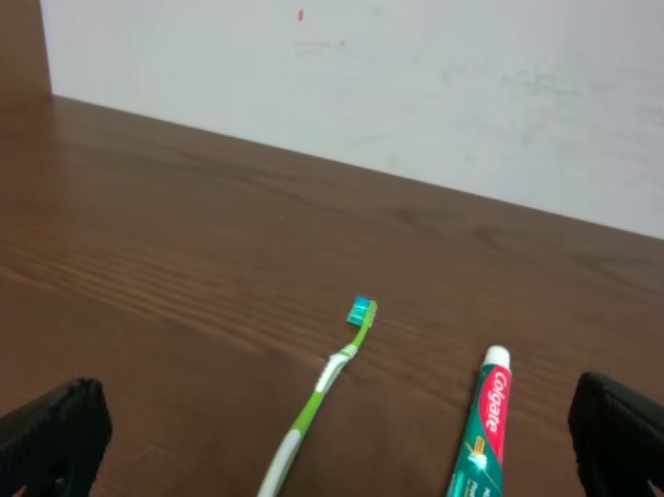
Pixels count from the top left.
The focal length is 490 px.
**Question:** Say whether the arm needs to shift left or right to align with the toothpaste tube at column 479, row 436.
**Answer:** Right.

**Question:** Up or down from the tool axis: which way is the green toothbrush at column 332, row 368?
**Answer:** Down.

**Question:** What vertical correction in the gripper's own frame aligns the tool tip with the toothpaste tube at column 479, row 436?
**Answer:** 6.3 in down.

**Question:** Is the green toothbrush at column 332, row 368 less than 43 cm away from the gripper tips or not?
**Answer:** Yep.

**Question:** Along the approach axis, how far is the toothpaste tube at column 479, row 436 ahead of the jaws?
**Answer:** 5.0 in.

